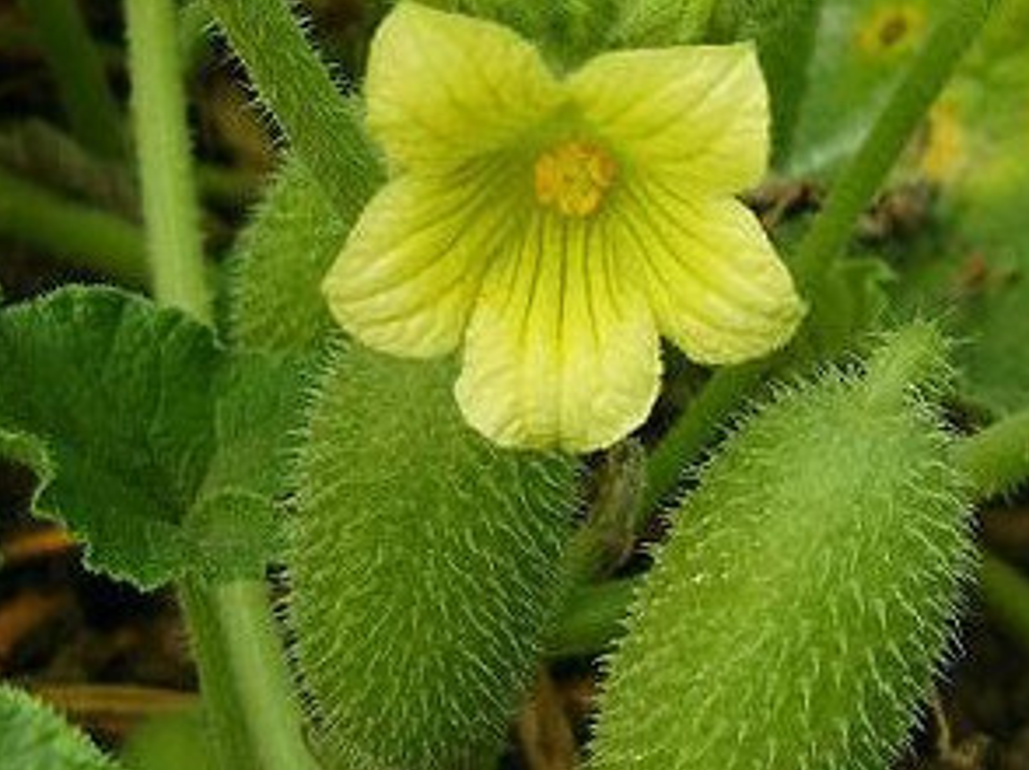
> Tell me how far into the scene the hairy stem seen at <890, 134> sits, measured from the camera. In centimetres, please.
34.8 cm.
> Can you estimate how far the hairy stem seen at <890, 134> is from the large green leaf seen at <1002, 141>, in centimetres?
8.6 cm.
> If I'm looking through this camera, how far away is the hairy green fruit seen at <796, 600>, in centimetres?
32.1 cm.
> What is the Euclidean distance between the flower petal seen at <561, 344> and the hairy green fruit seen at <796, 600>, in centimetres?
2.4 cm.
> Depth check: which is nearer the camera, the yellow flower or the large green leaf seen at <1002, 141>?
The yellow flower.
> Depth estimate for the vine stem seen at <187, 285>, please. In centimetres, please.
37.2 cm.
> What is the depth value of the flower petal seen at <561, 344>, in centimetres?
31.9 cm.
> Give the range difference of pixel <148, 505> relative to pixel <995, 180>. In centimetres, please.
-9.7 cm.
